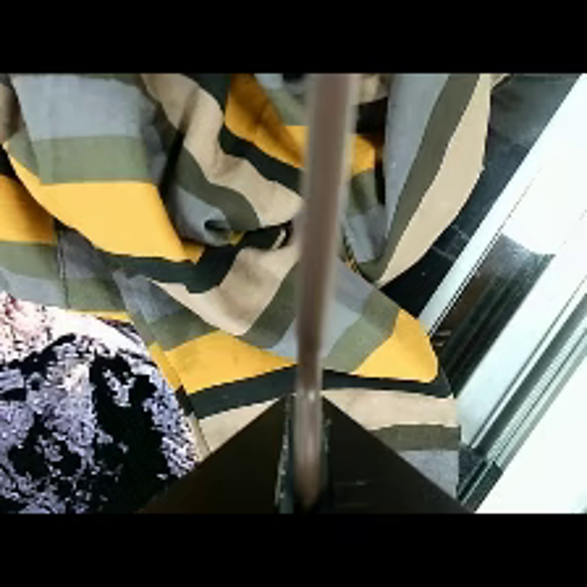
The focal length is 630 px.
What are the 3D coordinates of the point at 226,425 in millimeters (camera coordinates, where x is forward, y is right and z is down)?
(288, -22, 56)

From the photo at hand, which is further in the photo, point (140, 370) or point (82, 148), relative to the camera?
point (140, 370)

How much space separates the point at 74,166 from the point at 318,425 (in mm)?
140

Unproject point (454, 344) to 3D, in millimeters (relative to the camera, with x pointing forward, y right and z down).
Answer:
(323, 93, 21)

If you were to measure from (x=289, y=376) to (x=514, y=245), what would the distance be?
13.3 centimetres

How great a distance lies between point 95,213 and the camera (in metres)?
0.22

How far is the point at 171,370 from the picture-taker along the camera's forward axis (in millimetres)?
287

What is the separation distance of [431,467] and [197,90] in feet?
0.62

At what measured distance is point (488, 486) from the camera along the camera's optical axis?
0.33 m

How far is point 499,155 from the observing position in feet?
1.02

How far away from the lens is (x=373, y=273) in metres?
0.27

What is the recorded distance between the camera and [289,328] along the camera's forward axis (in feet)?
0.79

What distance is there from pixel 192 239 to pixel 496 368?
0.581 ft

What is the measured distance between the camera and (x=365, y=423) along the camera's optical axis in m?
0.28

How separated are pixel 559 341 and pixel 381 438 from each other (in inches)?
4.42

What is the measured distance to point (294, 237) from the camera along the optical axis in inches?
9.96

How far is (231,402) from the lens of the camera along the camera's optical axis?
287 millimetres

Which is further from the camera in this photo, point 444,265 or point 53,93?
point 444,265

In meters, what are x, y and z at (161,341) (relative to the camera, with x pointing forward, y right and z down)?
(0.278, -0.050, 0.017)

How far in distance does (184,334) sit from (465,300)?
0.471 ft
